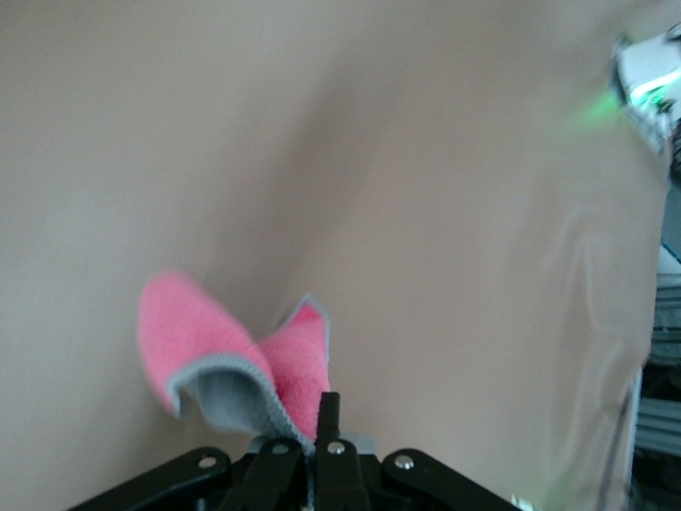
Input: Compute the depth of the towel near (x=197, y=335) in camera coordinates. [centimeters] Just the number.
Output: 17.2
Input: Compute the depth of the spot at (x=533, y=106) in camera coordinates. [centimeters] Just the number.
Output: 73.1
Input: Compute the depth of the spot at (x=335, y=240) in camera coordinates. [centimeters] Just the number.
Output: 49.4
Input: Compute the depth of the spot at (x=564, y=296) in camera coordinates. [centimeters] Just the number.
Output: 69.0
Input: Compute the depth of the spot at (x=342, y=169) in camera coordinates. [centimeters] Just the number.
Output: 51.3
Input: Compute the depth of the spot at (x=254, y=236) in camera coordinates. [centimeters] Just the number.
Output: 44.6
Input: Compute the depth of the spot at (x=284, y=443) in camera coordinates. [centimeters] Just the number.
Output: 12.0
Input: The spot at (x=429, y=169): less than 30 centimeters from camera? (Y/N)
Output: N
